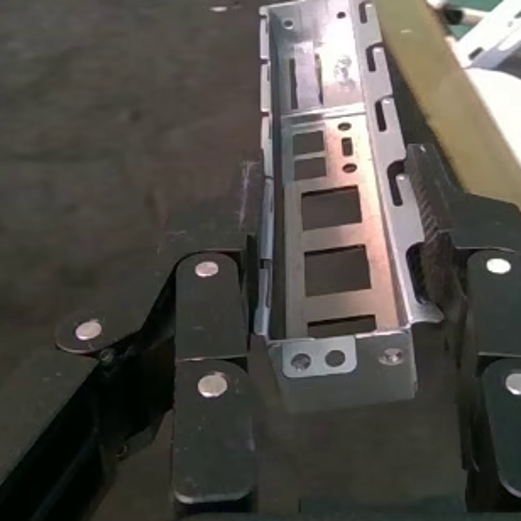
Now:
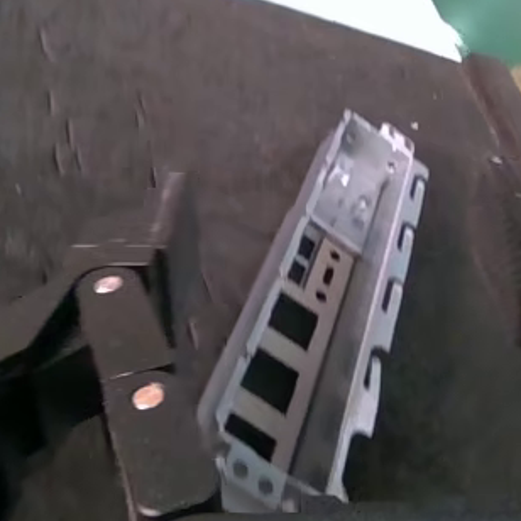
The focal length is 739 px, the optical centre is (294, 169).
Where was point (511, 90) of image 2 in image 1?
out of view
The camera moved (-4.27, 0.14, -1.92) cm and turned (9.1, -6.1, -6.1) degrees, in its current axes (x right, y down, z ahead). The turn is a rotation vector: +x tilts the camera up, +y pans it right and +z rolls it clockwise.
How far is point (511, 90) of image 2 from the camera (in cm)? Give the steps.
Match in image 1: out of view, so can't triangulate
Depth by eye ≈ 35.3 cm
